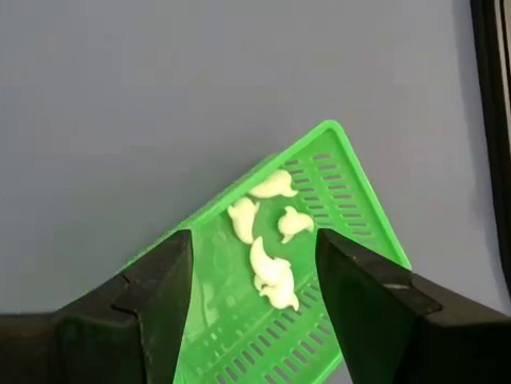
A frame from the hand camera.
- the green tray seen at (250, 342) depth from viewpoint (centimeters): 22
- EE vertical move in image to aim at the green tray seen at (250, 342): down
